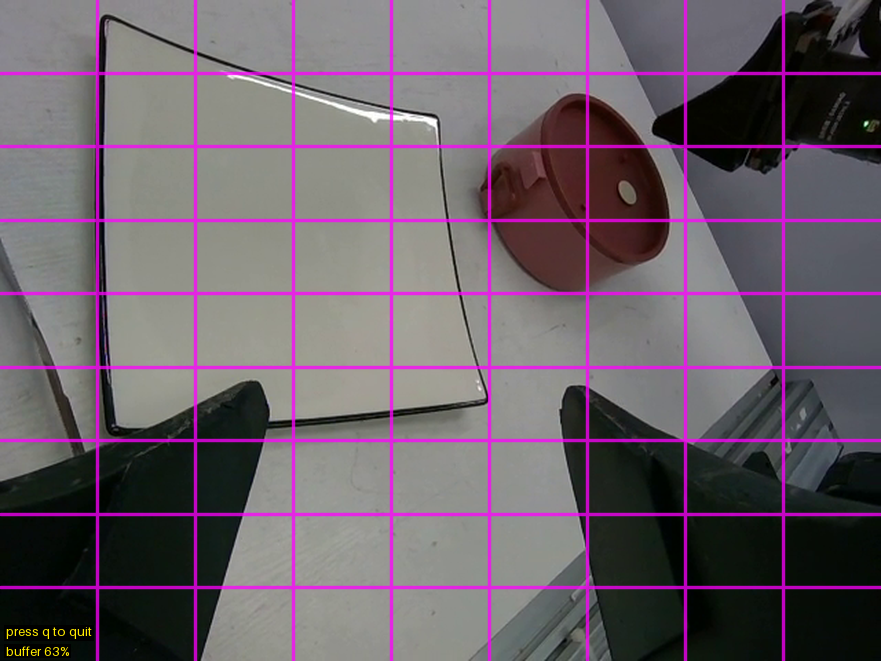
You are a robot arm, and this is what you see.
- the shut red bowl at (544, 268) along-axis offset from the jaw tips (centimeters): 23
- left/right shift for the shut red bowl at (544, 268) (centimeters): right 9
